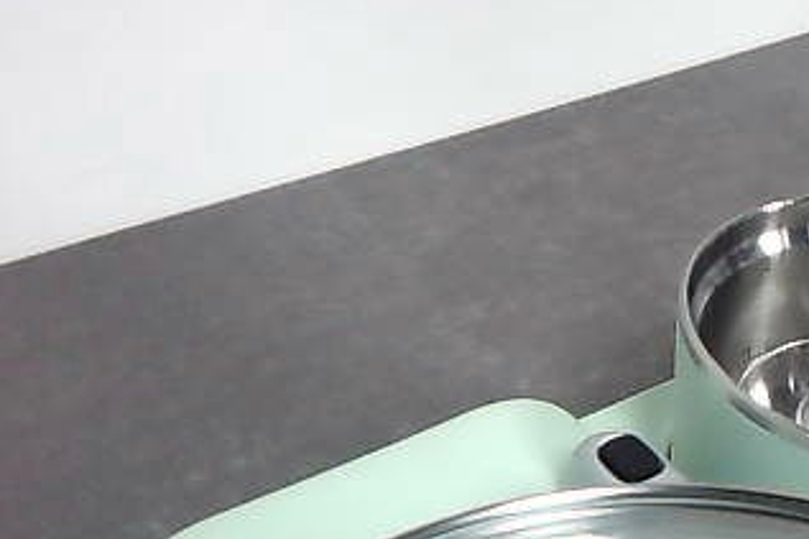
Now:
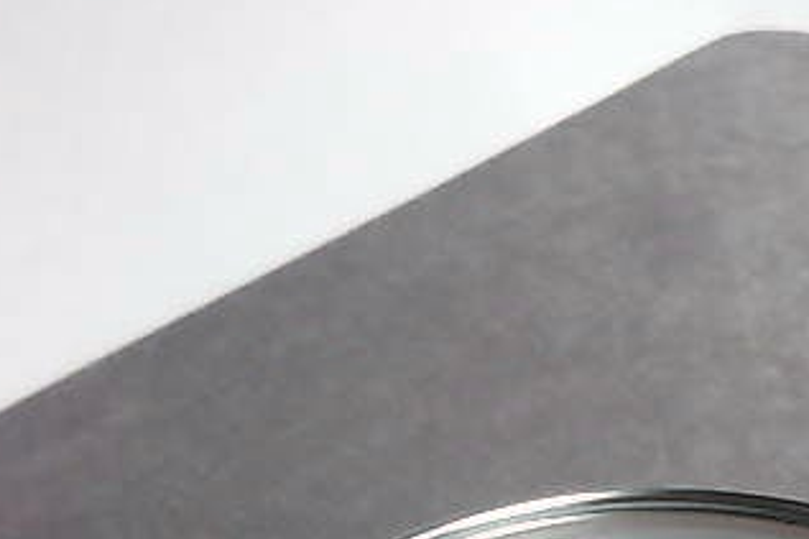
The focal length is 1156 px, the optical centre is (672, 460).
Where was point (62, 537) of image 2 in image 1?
[549, 191]
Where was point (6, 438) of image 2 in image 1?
[517, 132]
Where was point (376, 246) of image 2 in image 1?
[744, 68]
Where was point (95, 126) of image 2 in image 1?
out of view
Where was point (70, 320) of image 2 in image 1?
[561, 71]
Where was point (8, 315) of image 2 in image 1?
[533, 58]
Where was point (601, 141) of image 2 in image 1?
out of view
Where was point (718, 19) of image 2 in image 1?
out of view
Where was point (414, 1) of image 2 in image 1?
out of view
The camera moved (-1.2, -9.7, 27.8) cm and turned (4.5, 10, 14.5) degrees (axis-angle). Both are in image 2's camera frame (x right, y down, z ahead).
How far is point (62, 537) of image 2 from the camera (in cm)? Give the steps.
Same point in image 1: (549, 191)
Lens distortion: small
Corrected for the turn = (549, 191) rotated by (-4.5, -10, -14.5) degrees = (290, 342)
Shift in x = 290 - 62 = 228 px
Pixels from centre = 290 - 672 = -382 px
Depth = (focal length · move right - pixels from centre · move ahead) / shift = (1156 · (-1.2) - (-382) · 27.8) / 228 = (-1387.2 - (-10619.6)) / 228 = 9232.4 / 228 = 40.5 cm
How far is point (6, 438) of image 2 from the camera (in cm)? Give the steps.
Same point in image 1: (517, 132)
Lens distortion: small
Corrected for the turn = (517, 132) rotated by (-4.5, -10, -14.5) degrees = (242, 291)
Shift in x = 242 - 6 = 236 px
Pixels from centre = 242 - 672 = -430 px
Depth = (focal length · move right - pixels from centre · move ahead) / shift = (1156 · (-1.2) - (-430) · 27.8) / 236 = (-1387.2 - (-11954)) / 236 = 10566.8 / 236 = 44.8 cm
